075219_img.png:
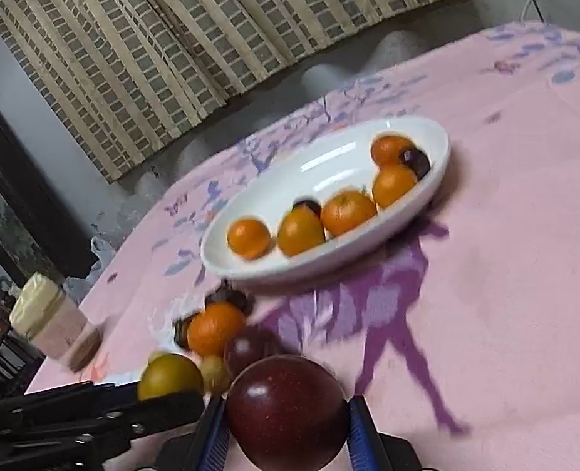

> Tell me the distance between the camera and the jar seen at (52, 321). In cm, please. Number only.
39.6
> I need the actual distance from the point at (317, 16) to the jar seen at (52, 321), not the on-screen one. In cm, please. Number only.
100.2
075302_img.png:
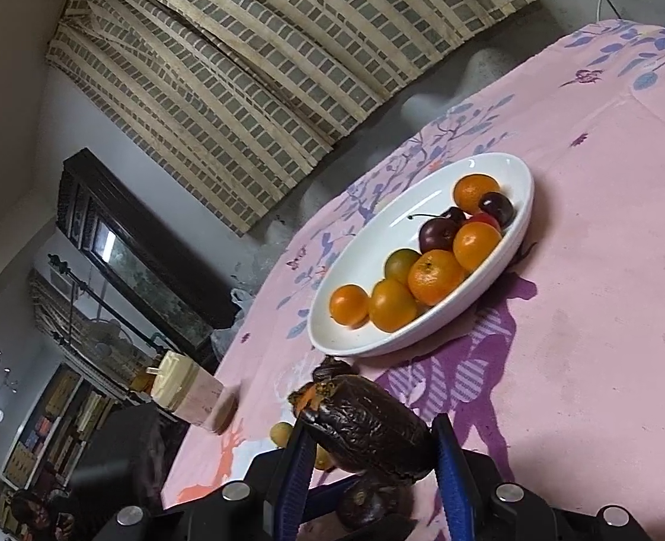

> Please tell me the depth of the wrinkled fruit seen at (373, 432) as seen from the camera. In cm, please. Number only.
9.4
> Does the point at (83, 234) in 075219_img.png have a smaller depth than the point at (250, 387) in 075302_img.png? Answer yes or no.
No
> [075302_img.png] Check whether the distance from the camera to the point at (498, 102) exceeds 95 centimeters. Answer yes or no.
No
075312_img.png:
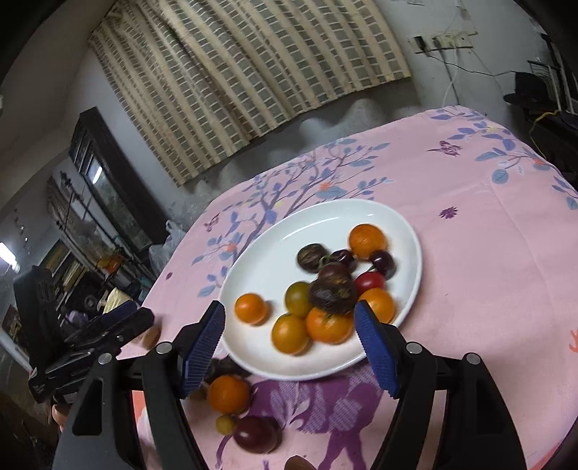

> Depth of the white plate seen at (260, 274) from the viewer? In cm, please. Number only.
33.0
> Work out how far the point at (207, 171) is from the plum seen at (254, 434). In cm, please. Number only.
136.0
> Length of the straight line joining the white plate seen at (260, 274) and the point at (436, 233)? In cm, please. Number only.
24.9
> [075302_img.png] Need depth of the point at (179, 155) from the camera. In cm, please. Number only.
141.5
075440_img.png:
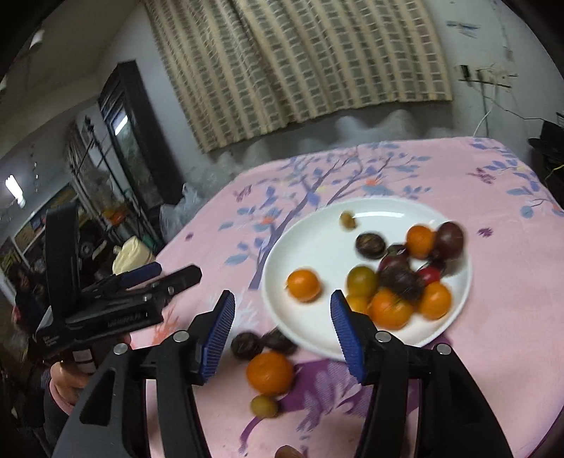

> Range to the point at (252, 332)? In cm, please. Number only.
23.2
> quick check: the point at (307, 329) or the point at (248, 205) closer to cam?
point at (307, 329)
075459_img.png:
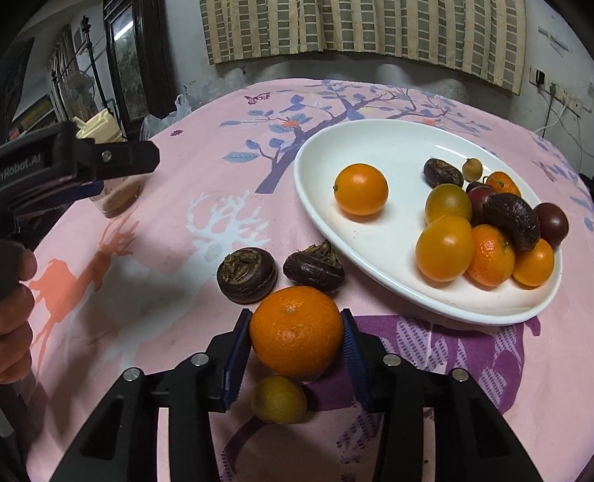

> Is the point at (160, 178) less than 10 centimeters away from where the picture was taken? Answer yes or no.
No
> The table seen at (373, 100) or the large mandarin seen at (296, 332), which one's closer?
large mandarin
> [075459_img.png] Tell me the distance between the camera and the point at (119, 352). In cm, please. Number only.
11.9
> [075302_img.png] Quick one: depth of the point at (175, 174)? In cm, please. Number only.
145.1
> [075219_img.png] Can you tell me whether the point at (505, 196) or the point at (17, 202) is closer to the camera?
point at (505, 196)
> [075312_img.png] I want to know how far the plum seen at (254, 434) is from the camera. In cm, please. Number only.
13.5
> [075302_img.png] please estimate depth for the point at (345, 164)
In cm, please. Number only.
129.0
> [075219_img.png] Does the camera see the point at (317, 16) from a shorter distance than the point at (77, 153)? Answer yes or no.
Yes
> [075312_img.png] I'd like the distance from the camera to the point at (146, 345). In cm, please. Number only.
34.5
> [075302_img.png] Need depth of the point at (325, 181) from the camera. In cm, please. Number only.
135.8
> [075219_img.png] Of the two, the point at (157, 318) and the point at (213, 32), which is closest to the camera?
point at (157, 318)
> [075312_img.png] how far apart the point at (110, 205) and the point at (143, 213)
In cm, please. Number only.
41.0
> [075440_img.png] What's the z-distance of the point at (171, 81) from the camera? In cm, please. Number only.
96.0
